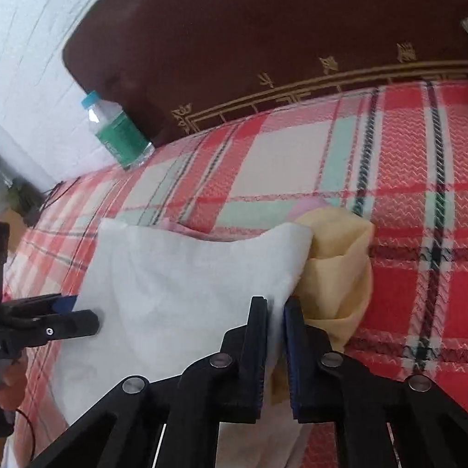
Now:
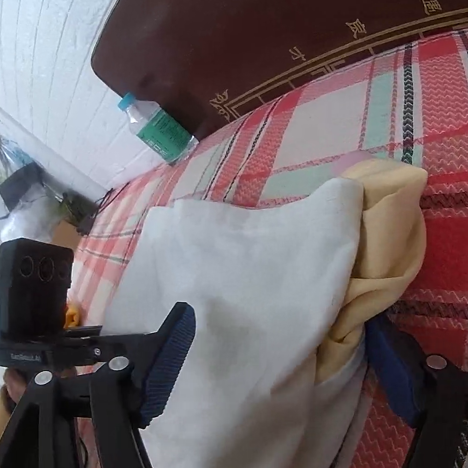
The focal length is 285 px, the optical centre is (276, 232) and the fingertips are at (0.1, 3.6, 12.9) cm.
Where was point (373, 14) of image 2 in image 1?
[348, 54]
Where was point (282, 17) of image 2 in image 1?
[258, 42]
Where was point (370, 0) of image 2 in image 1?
[348, 38]
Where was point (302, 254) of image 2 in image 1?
[254, 291]
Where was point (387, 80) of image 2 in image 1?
[349, 125]
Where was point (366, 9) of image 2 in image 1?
[342, 48]
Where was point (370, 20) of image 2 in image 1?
[344, 59]
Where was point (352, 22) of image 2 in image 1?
[325, 58]
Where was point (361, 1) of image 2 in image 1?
[339, 38]
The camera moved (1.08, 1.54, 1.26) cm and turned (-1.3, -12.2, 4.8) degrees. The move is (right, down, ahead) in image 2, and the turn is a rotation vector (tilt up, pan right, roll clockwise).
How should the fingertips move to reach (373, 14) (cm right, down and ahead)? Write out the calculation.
Match in image 1: (348, 54)
Lens distortion: too large to triangulate
Depth ≈ 18.0 cm
Right of the camera ≈ 8.3 cm
Down from the camera ≈ -18.5 cm
From the fingertips = (right, down, depth) - fingertips = (8.3, -18.5, 18.0) - (0.1, 3.6, 12.9) = (8.2, -22.1, 5.1) cm
Between the fingers? no
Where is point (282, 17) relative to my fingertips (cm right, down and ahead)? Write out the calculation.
Match in image 1: (258, 42)
Lens distortion: too large to triangulate
Depth ≈ 21.4 cm
Right of the camera ≈ 0.6 cm
Down from the camera ≈ -20.4 cm
From the fingertips = (right, down, depth) - fingertips = (0.6, -20.4, 21.4) - (0.1, 3.6, 12.9) = (0.5, -24.0, 8.5) cm
Between the fingers? no
